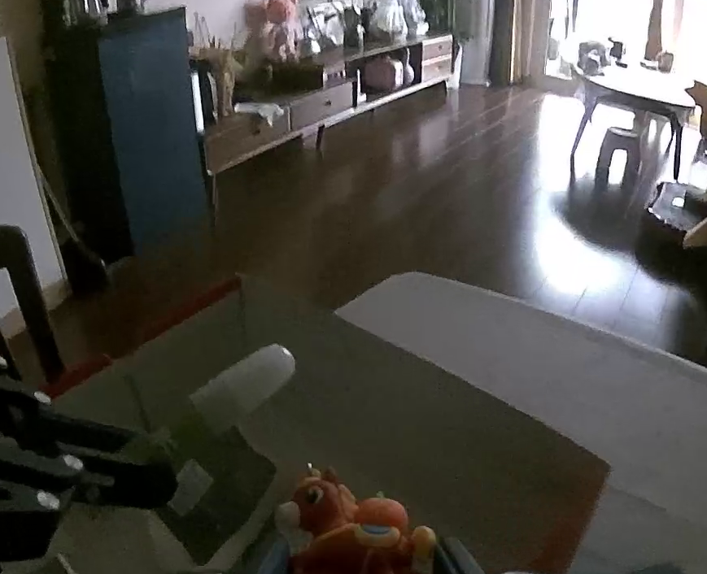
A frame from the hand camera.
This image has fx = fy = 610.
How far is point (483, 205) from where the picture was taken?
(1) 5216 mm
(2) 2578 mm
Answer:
(2) 2578 mm
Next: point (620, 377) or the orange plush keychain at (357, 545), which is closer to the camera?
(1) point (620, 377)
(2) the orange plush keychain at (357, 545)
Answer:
(2) the orange plush keychain at (357, 545)
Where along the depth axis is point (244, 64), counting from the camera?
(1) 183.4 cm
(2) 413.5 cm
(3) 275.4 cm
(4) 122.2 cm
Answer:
(3) 275.4 cm
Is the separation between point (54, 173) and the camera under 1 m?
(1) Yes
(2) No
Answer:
(2) No
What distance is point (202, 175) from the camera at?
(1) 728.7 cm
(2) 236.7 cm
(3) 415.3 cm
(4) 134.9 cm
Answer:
(2) 236.7 cm
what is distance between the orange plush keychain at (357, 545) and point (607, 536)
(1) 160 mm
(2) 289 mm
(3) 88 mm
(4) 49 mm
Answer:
(2) 289 mm
